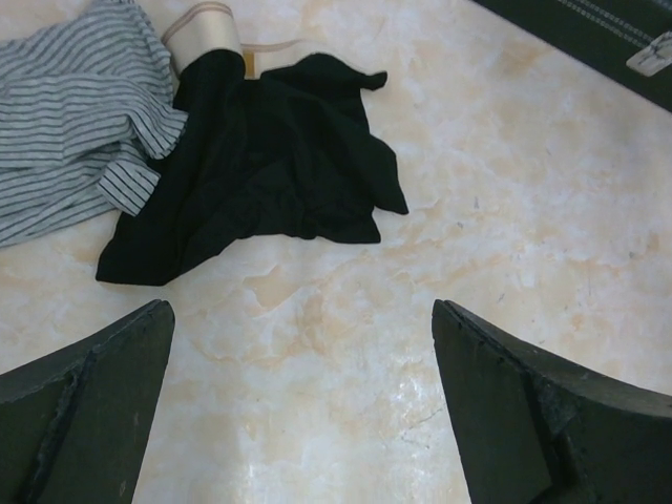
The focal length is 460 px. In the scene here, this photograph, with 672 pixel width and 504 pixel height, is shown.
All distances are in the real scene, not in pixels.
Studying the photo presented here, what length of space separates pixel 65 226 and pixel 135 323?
24.6 cm

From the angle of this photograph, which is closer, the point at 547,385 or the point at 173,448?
the point at 547,385

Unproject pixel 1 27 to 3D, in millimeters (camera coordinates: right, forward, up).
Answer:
(-257, 325, 172)

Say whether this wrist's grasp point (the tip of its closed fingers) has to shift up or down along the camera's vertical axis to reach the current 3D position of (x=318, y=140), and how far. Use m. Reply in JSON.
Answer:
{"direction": "up", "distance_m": 0.101}

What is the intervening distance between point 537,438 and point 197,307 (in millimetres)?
277

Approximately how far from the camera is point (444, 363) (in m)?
0.141

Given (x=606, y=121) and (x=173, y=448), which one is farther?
(x=606, y=121)

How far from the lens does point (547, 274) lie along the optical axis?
400 millimetres

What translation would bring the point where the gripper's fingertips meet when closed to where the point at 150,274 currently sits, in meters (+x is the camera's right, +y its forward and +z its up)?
(-0.118, 0.160, 0.003)

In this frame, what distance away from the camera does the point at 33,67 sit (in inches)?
12.20

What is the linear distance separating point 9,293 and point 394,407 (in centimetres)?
28.9

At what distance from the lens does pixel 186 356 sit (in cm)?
31.8

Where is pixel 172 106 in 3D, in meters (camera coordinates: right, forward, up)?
(-0.123, 0.330, 0.109)

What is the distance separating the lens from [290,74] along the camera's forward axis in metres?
0.333

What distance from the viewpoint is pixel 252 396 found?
32.4 centimetres

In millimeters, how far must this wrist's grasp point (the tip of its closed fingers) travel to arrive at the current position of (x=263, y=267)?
199

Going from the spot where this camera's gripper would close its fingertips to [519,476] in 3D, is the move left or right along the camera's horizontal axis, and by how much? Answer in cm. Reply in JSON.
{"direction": "right", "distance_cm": 4.8}

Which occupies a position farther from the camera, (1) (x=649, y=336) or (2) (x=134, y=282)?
(1) (x=649, y=336)

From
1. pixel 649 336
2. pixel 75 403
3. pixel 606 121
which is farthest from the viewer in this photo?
pixel 606 121

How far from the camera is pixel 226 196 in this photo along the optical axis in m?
0.316

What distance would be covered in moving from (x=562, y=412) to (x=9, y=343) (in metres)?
0.338

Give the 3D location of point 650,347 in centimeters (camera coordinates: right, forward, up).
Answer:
(27.1, 41.2, -8.3)

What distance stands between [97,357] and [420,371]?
11.73 inches

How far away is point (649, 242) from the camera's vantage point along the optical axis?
43.2 centimetres

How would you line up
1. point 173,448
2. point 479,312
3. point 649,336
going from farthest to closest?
point 649,336 → point 479,312 → point 173,448

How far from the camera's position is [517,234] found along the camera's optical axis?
0.400m

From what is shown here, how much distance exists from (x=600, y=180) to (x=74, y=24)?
0.454 m
